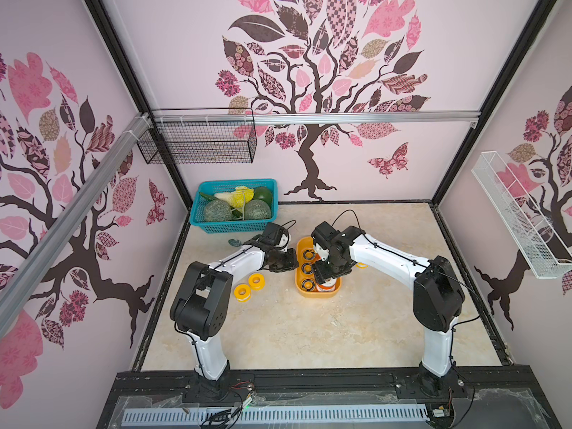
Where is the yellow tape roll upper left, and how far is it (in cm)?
(257, 281), 96.2 cm
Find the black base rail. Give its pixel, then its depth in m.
(176, 397), 0.734 m
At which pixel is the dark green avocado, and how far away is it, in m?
(264, 193), 1.158 m
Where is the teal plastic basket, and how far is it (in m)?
(199, 222), 1.087 m
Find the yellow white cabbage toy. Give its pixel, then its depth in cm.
(237, 199), 113.1 cm
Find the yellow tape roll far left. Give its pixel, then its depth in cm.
(242, 293), 93.2 cm
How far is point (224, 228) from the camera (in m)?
1.082
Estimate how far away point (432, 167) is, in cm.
114.9
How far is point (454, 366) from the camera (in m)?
0.655
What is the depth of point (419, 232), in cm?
113.7
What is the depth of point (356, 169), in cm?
116.5
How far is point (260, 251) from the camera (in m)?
0.675
